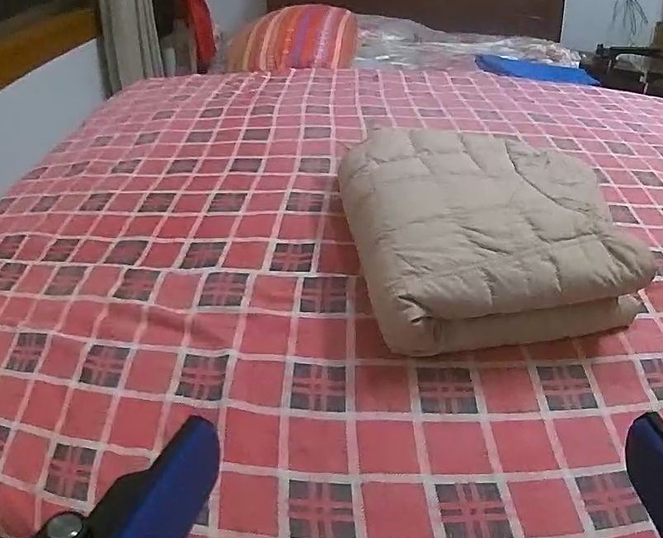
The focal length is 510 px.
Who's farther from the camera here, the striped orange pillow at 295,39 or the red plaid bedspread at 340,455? the striped orange pillow
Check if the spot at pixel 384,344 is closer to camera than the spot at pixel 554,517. nope
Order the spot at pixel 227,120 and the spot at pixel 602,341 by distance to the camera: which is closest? the spot at pixel 602,341
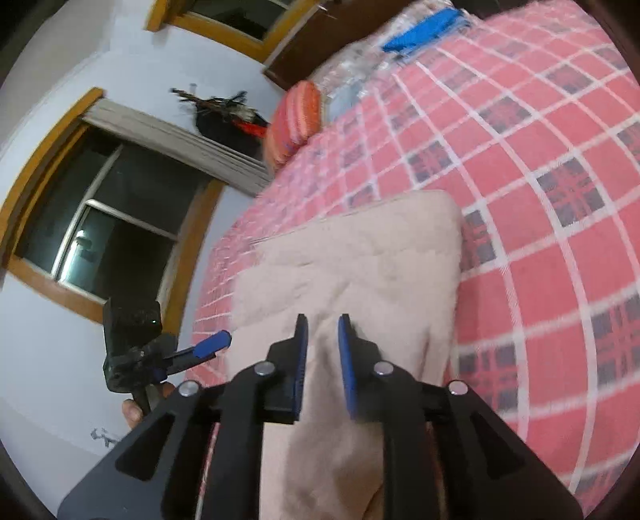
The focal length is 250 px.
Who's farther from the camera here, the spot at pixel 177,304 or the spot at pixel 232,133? the spot at pixel 232,133
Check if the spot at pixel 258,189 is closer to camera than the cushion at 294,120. nope
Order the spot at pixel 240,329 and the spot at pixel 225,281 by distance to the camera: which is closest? the spot at pixel 240,329
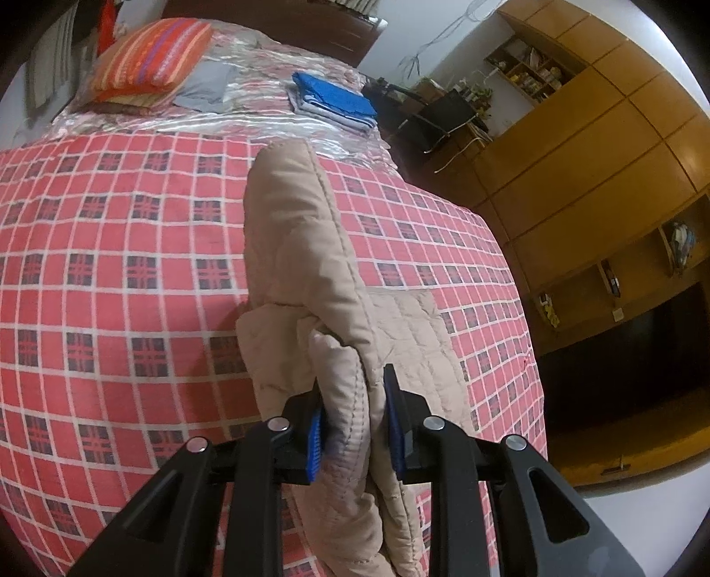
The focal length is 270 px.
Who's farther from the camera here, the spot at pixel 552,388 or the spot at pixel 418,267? the spot at pixel 552,388
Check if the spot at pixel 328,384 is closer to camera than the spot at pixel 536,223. yep
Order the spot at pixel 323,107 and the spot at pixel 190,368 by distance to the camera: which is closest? the spot at pixel 190,368
